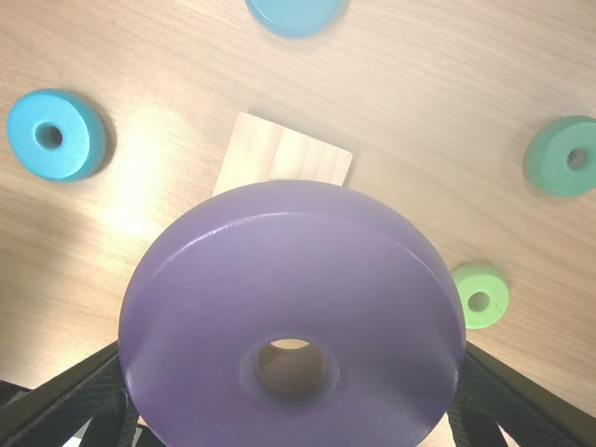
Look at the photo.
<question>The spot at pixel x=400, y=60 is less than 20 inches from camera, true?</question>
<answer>yes</answer>
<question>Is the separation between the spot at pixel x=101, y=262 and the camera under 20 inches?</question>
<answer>yes</answer>
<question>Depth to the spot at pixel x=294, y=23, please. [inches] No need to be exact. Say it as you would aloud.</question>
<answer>nine inches</answer>
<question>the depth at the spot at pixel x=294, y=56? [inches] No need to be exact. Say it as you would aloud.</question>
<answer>ten inches</answer>
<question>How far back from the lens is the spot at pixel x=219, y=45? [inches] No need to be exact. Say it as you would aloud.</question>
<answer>ten inches</answer>
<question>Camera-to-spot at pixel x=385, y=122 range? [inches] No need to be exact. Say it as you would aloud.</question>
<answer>ten inches</answer>
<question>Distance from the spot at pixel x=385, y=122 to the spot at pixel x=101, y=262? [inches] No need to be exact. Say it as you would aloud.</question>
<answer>ten inches</answer>
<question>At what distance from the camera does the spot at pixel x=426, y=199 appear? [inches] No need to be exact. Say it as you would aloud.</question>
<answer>eleven inches</answer>
